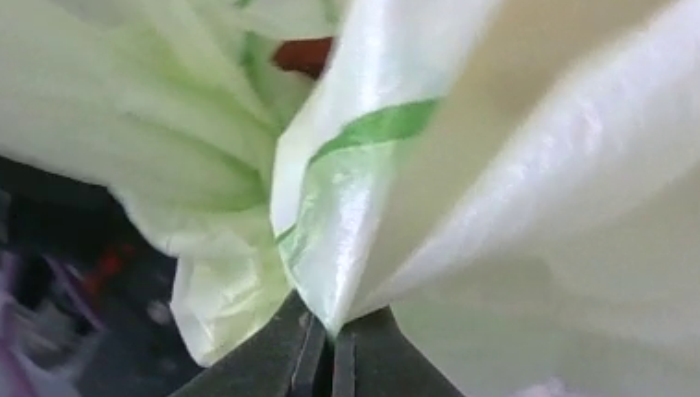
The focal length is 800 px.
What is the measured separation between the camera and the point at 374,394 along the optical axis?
83 millimetres

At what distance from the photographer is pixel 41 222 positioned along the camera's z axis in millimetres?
379

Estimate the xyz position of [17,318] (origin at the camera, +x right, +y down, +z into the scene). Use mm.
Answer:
(-182, 66, 445)

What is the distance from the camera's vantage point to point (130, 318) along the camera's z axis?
41.3 cm

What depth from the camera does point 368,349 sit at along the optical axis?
0.324 ft

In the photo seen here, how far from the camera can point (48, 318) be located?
44.1cm

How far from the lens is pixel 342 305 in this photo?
114 millimetres

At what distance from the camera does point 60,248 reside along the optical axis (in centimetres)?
39.4

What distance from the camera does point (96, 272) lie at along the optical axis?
42.3 centimetres

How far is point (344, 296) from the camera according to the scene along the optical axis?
0.113 meters

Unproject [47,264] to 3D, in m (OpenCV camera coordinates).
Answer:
(-0.162, 0.035, 0.433)
